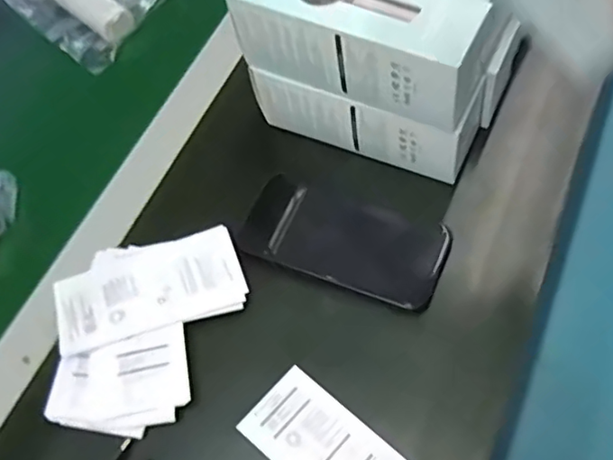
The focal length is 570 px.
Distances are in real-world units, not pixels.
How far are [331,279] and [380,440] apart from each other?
11.7 centimetres

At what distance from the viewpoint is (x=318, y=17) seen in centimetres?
38.6

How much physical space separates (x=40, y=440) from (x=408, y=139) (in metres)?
0.319

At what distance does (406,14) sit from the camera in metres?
0.373

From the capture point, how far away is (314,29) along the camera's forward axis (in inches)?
15.34

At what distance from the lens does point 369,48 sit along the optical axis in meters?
0.374

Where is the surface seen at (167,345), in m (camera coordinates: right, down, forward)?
(-0.091, 0.078, 0.398)

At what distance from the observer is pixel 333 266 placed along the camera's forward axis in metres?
0.416

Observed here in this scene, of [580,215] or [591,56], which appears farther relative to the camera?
[580,215]

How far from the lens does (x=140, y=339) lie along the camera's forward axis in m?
0.402

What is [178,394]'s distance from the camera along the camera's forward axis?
0.383 m

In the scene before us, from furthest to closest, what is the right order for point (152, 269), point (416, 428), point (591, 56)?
1. point (152, 269)
2. point (416, 428)
3. point (591, 56)

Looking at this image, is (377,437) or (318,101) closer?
(377,437)

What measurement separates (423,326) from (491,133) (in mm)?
173

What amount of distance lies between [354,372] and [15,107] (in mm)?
680

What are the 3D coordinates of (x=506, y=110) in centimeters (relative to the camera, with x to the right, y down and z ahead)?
(15.9, -9.4, 44.9)

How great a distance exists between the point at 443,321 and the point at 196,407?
17.4 cm

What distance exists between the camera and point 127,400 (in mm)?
384

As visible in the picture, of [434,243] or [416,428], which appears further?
[434,243]

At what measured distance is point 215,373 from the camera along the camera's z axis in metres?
0.391

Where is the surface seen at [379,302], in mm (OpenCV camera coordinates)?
(52, 52, 399)

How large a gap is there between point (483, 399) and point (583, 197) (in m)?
0.455

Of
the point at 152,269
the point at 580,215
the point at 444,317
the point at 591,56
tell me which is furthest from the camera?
the point at 580,215
